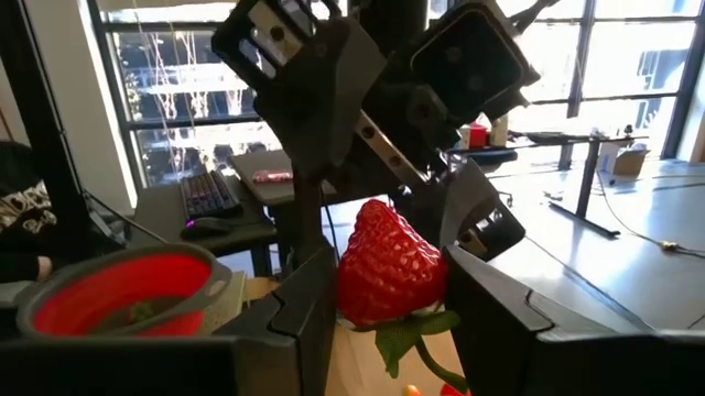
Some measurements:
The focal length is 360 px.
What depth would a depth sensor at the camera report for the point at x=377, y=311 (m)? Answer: About 0.09 meters.
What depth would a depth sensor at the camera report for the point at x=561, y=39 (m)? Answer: About 3.76 meters.
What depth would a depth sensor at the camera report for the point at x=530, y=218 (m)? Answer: About 3.13 meters.
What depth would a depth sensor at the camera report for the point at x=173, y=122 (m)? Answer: About 3.35 meters.
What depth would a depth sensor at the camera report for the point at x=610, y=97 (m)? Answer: About 4.14 meters.
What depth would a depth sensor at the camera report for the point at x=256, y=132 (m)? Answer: About 3.58 meters.
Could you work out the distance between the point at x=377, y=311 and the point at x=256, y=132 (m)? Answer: About 3.71 meters.
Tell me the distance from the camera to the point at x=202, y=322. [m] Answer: About 0.46 meters.
